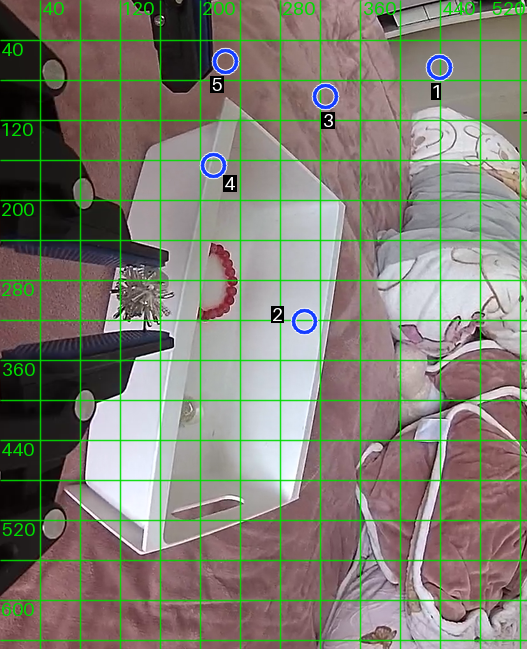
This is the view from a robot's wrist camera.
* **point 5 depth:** 31.8 centimeters.
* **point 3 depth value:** 57.2 centimeters.
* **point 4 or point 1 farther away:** Point 1.
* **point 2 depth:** 35.7 centimeters.
